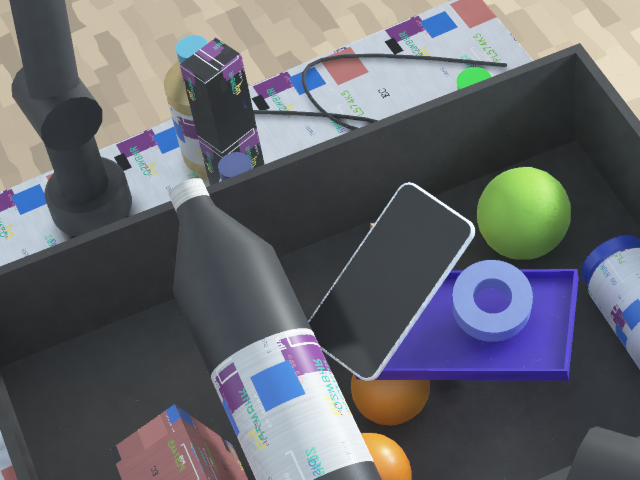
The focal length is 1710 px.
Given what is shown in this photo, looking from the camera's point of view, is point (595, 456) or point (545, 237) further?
point (545, 237)

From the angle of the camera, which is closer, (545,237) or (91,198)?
(545,237)

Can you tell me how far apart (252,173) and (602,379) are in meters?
0.351

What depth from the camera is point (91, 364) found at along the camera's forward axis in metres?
1.530

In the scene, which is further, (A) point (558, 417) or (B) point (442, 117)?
(B) point (442, 117)

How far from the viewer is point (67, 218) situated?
1.607 meters

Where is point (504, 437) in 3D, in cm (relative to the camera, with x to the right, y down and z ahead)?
(15.5, 16.6, 143.3)

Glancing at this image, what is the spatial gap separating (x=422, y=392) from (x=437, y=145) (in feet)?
0.839

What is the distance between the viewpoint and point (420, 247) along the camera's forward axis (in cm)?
138.7

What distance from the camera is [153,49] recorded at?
9.568 ft

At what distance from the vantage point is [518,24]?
112.31 inches

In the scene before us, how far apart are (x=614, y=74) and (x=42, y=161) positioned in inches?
36.91

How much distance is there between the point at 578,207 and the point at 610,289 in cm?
14.9

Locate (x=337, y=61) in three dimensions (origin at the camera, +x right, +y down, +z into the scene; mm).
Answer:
(18, -182, 1740)

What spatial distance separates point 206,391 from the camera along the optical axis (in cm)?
149.7

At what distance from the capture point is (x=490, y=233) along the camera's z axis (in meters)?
1.509

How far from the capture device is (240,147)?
155.5cm
